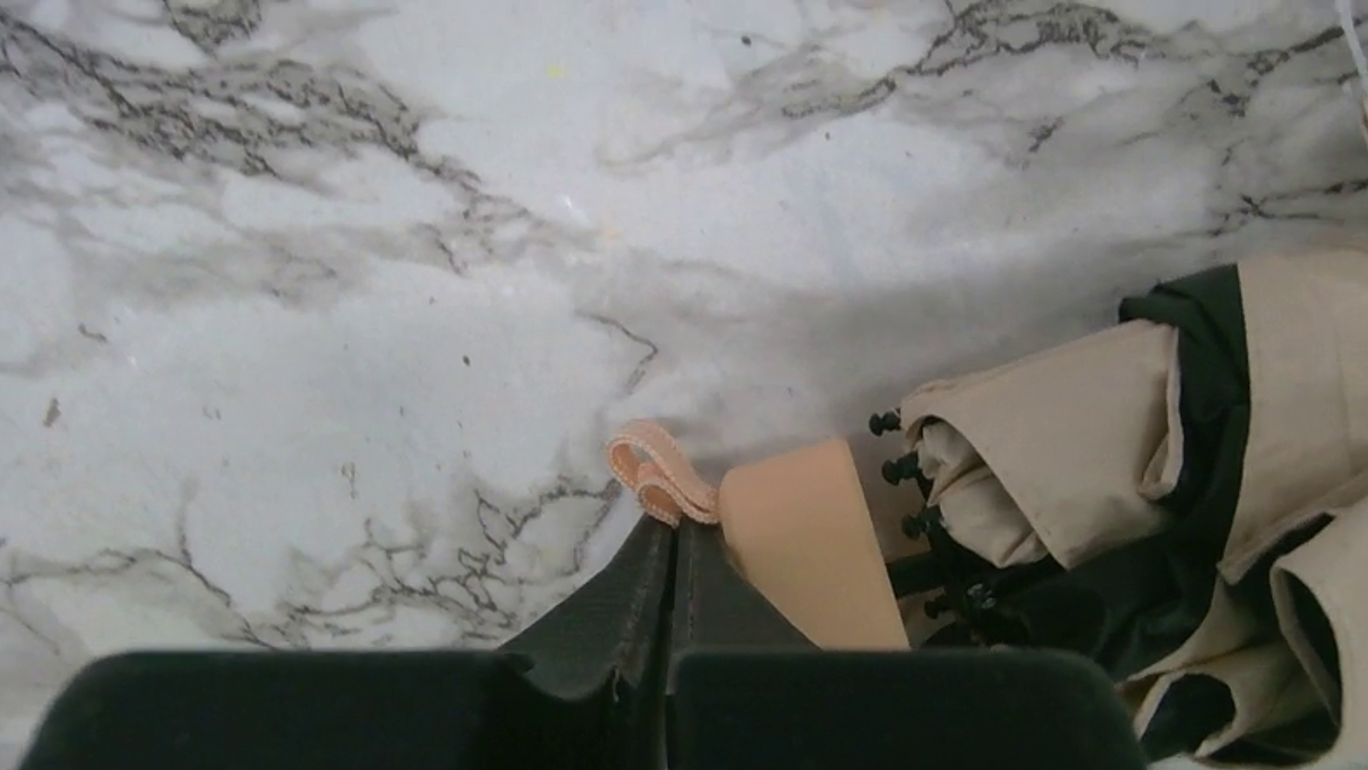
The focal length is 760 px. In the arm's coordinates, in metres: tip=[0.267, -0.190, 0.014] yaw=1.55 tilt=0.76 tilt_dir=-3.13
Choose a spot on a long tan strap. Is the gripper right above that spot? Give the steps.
Long tan strap: at (652, 468)
Going straight down, the gripper lands at: (682, 515)
Offset right in the image ~ -0.004 m
Offset up in the image ~ 0.011 m
Image right, in the arm's axes = (cos(yaw), sin(yaw)) = (cos(1.55), sin(1.55)) = (0.021, 1.000)
Image up, in the arm's axes = (-sin(yaw), cos(yaw)) = (-1.000, 0.021)
Move = offset right * image right + offset up * image up = -0.004 * (0.021, 1.000) + 0.011 * (-1.000, 0.021) = (-0.011, -0.004) m
New position = tip + move = (0.267, -0.190) + (-0.011, -0.004) = (0.256, -0.194) m
Distance to move = sqrt((-0.011)**2 + (-0.004)**2) = 0.012 m
Lined up (within 0.02 m)? 0.012 < 0.02, so yes
